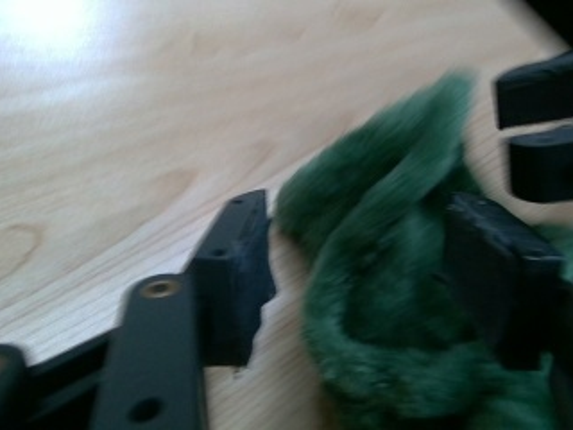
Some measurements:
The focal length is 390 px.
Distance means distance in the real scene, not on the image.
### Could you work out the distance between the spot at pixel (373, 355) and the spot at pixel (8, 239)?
Looks like 10.8 centimetres.

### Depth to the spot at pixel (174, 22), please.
It's roughly 17.9 centimetres from the lens.

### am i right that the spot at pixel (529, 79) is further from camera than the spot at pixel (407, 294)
yes

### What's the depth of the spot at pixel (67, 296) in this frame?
11.5 centimetres from the camera.

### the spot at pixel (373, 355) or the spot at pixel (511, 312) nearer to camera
The closer one is the spot at pixel (511, 312).

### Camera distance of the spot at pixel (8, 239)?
11.8 centimetres.

